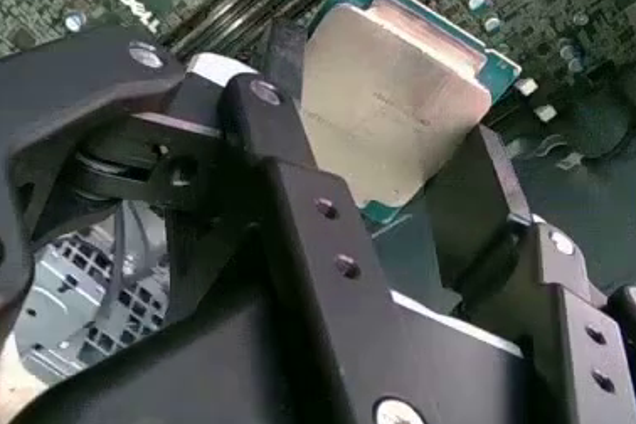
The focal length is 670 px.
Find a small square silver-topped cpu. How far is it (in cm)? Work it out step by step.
Location: (391, 101)
Endpoints: (309, 26), (453, 148)
Span in pixels = sqrt((453 - 309)**2 + (148 - 26)**2) = 189 px
Actual span ~ 4.3 cm
Depth = focal length * actual span / span in pixels = 670 * 4.3 / 189 = 15.2 cm
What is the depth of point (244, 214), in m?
0.092
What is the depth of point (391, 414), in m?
0.063
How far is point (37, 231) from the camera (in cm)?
9.4
